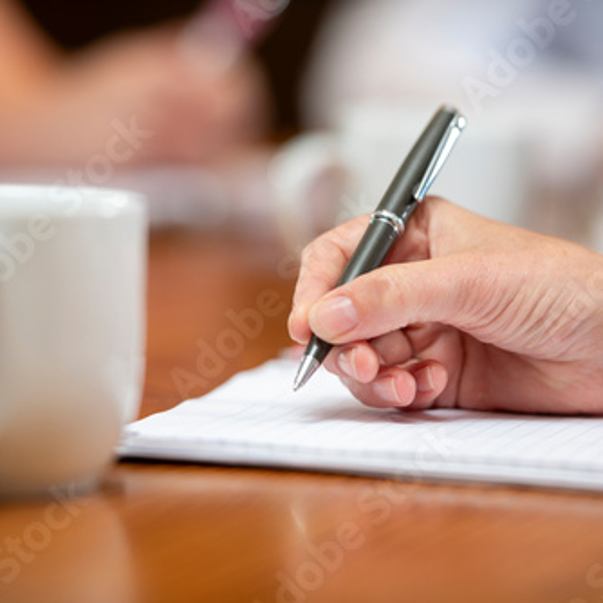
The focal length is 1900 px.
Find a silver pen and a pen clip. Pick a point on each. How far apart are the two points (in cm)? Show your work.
Silver pen: pixel (392, 215), depth ≈ 76.4 cm
Pen clip: pixel (439, 156), depth ≈ 78.3 cm
Difference in the image plane ≈ 3.3 cm
Depth difference = 78.3 - 76.4 = 1.9 cm
Total distance = √(difference in the image plane² + depth difference²) = √(3.3² + 1.9²) = 3.8 cm
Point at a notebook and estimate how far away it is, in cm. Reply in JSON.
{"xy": [421, 441], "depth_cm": 67.9}
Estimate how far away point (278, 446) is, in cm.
66.6
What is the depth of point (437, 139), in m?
0.787
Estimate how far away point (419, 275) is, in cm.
71.3
